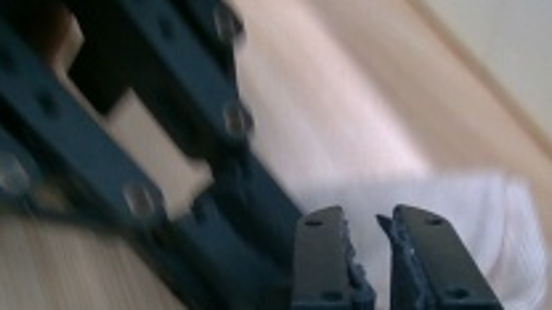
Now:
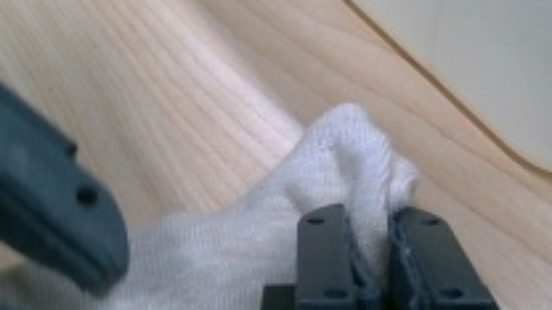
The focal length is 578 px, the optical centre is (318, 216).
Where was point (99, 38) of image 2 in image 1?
[291, 104]
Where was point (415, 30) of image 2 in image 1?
out of view
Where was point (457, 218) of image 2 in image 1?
out of view
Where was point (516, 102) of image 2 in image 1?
out of view
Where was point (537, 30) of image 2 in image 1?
out of view
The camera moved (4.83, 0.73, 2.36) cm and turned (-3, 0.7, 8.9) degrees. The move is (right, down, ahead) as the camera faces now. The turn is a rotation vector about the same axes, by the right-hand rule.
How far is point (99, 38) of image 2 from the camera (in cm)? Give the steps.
Same point in image 1: (291, 104)
Lens distortion: small
With the camera's turn undone = (291, 104) rotated by (3, -0.7, -8.9) degrees = (264, 78)
Disparity in x = 264 - 99 = 165 px
Pixels from centre = 264 - 318 = -54 px
Depth = (focal length × move right - pixels from centre × move ahead) / disparity = (578 × 4.83 - (-54) × 2.36) / 165 = (2791.74 - (-127.44)) / 165 = 2919.18 / 165 = 17.7 cm
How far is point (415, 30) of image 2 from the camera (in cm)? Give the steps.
Same point in image 1: out of view, so can't triangulate
Depth ≈ 15.5 cm
